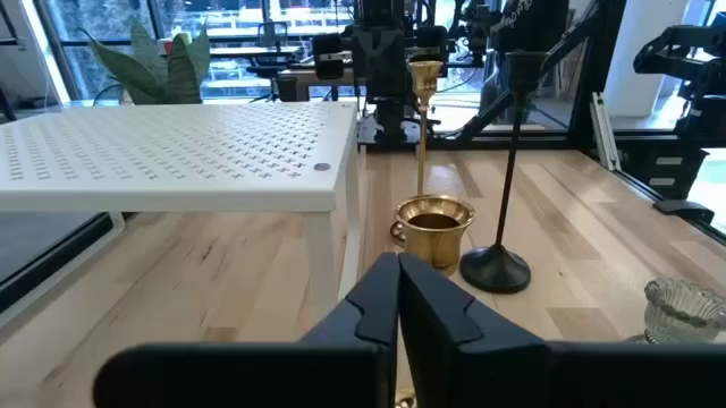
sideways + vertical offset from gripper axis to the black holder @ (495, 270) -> Move 117 millimetres to the right and 126 millimetres down.
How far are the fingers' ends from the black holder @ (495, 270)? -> Around 281 millimetres, I'd say.
